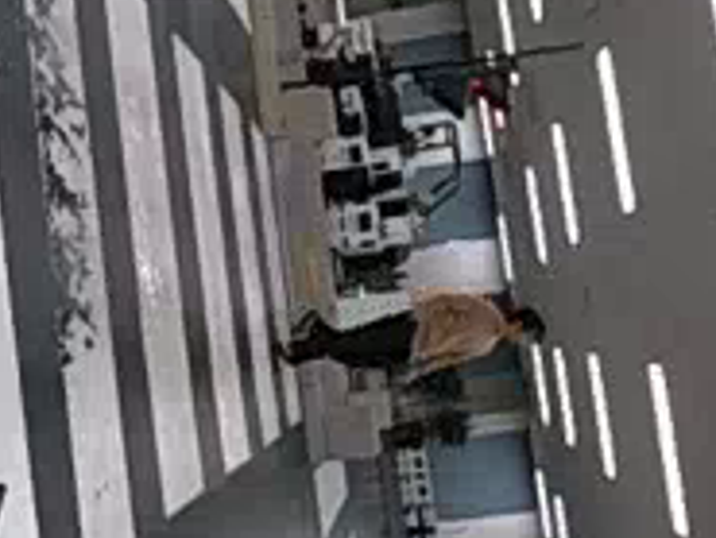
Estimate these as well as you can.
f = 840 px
- farther from viewpoint point (439,261) vs point (679,369): point (439,261)
- distant one of point (44,207), point (114,56): point (114,56)
- depth to point (121,1) (metres): 3.45
- point-to-point distance point (121,1)–point (679,369) (metres): 4.32
- depth reading for point (605,516) (metres): 9.06
